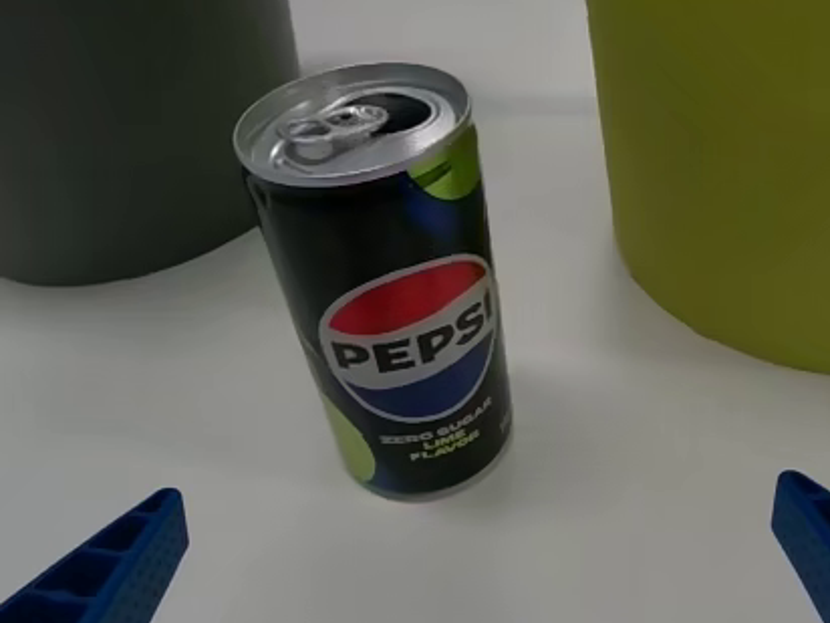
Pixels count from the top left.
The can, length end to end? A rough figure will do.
Somewhere around 4 in.
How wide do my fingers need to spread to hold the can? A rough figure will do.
It's about 2 in across.
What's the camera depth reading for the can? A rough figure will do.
Estimated at 6 in.
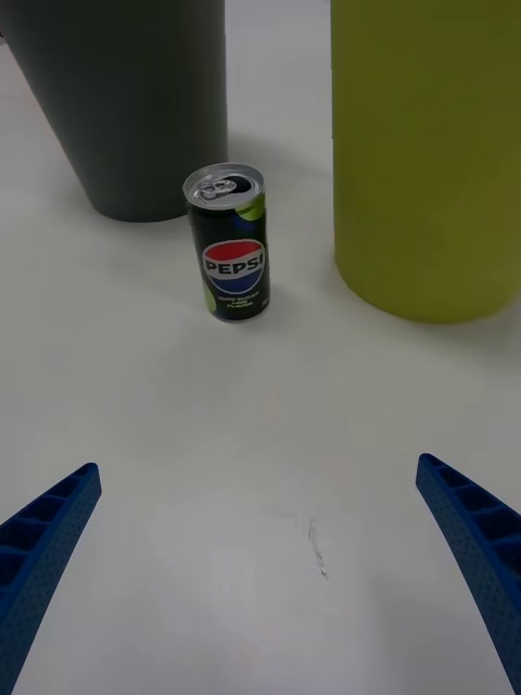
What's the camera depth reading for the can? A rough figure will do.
Estimated at 10 in.
